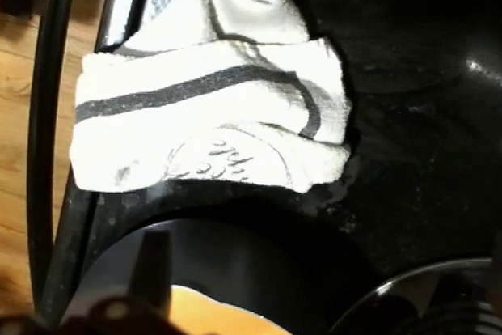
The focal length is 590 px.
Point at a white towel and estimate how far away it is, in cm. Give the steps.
Position in the image: (211, 102)
Edges: (79, 78), (341, 78)
Size in the image = 341 - 79 = 262 px
Actual size ≈ 18.7 cm
Distance = focal length · actual size / size in the image = 590 · 18.7 / 262 = 42.1 cm
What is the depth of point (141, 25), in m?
0.444
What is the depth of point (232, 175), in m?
0.437
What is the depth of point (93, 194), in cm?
49.4
